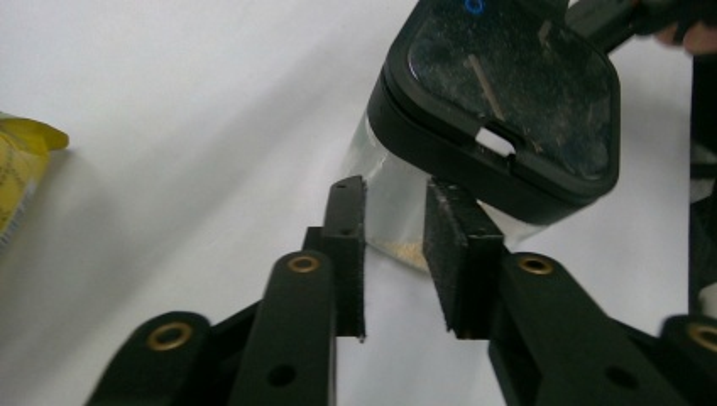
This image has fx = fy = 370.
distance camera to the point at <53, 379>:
118 mm
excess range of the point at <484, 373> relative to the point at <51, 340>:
37 mm
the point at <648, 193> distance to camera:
240 mm
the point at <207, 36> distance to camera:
196 mm
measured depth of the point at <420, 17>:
108 mm
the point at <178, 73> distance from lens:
181 mm
